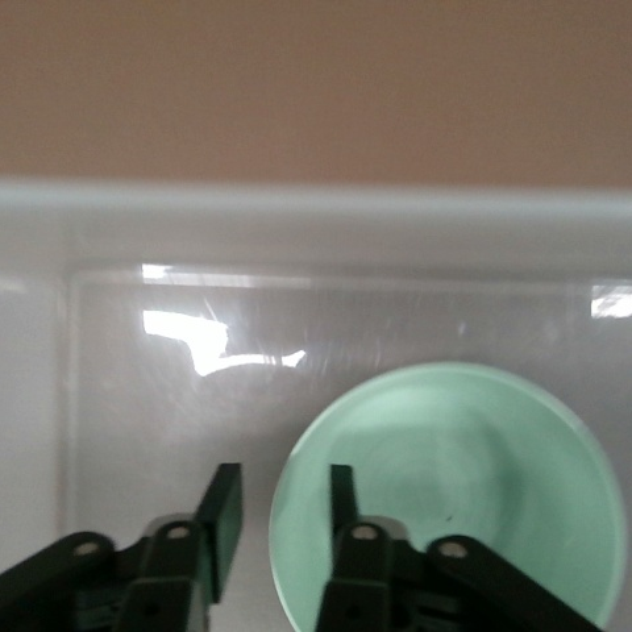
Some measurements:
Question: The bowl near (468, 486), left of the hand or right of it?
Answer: right

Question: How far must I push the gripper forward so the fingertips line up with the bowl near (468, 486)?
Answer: 6 cm

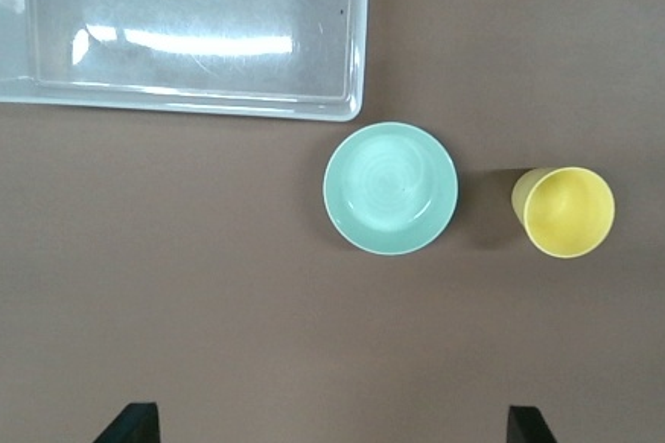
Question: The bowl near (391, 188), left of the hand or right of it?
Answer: right

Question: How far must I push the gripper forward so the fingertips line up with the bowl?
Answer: 41 cm

